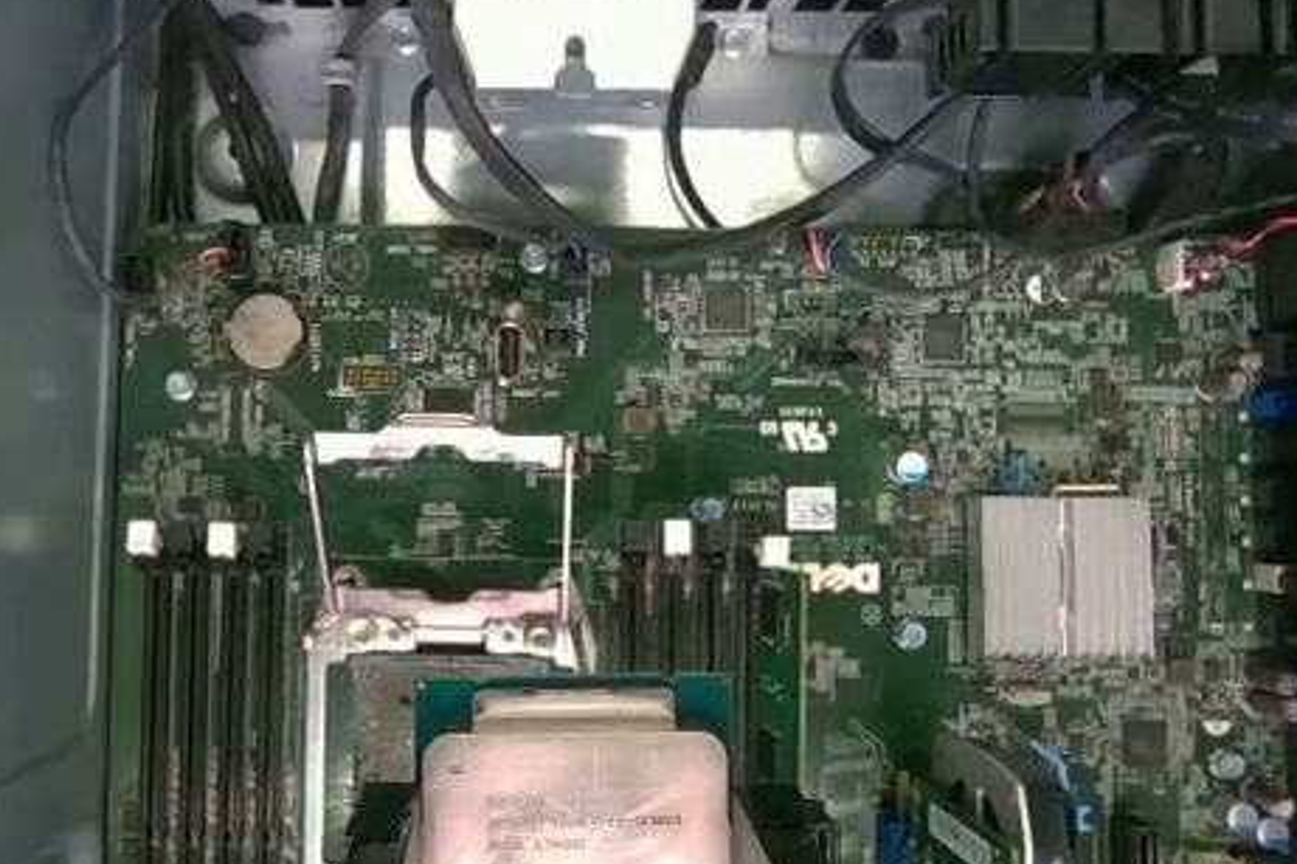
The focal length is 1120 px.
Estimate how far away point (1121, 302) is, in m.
0.297
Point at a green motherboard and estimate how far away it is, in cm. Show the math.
Position in the image: (794, 426)
Edges: (117, 581), (1248, 585)
Span in the image = sqrt((1248 - 117)^2 + (585 - 581)^2) = 1131 px
Real span: about 29.8 cm
Depth = focal length * real span / span in the image = 1120 * 29.8 / 1131 = 29.5 cm
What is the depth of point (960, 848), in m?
0.244
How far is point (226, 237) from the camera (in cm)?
28.3
